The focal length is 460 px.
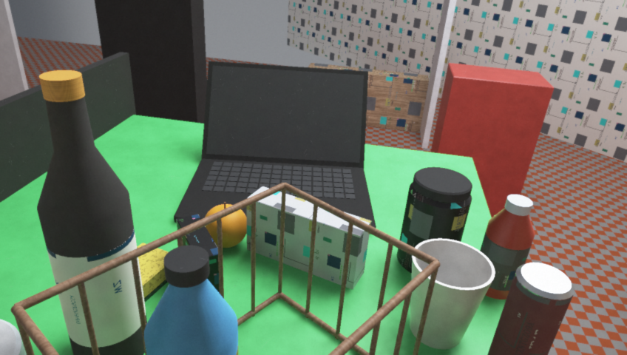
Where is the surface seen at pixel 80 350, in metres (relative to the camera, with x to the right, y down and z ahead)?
(-0.231, 0.172, 0.462)

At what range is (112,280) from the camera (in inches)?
16.94

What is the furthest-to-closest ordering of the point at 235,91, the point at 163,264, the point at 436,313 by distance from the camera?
the point at 235,91, the point at 163,264, the point at 436,313

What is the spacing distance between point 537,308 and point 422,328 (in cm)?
10.9

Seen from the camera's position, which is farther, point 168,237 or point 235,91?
point 235,91

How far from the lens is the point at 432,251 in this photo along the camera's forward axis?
1.819 feet

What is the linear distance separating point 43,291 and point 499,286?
0.518 metres

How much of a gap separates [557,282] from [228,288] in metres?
0.380

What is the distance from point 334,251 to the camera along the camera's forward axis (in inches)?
23.65

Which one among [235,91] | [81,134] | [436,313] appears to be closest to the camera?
[81,134]

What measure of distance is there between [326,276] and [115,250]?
291 mm

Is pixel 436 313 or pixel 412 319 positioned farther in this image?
pixel 412 319

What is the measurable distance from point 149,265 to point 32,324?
0.270 metres

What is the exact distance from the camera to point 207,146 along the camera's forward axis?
0.902 metres

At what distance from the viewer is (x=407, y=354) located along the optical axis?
0.524 metres

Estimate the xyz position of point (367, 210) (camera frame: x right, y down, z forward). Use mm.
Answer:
(90, 55, 771)

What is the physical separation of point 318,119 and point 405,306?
577 mm

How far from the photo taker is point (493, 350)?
495 millimetres

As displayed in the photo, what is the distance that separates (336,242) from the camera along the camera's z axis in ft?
1.946

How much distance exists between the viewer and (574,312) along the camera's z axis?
6.166 ft

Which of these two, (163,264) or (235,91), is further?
(235,91)

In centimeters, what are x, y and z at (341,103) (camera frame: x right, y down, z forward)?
(5.5, -14.7, 91.8)

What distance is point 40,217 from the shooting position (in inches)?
15.69
